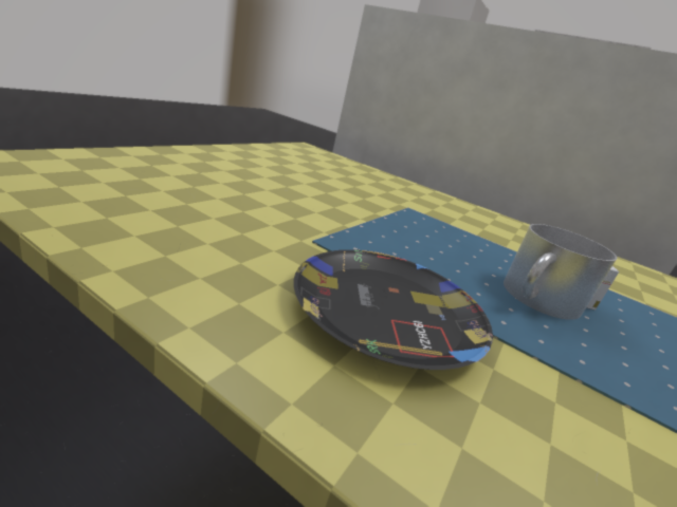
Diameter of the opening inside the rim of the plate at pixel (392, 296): 16.2 centimeters
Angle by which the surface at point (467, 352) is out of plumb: 61°
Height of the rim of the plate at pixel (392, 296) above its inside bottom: 1.0 centimeters
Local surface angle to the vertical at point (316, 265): 59°
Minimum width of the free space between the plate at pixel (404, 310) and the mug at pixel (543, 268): 5.5 centimeters
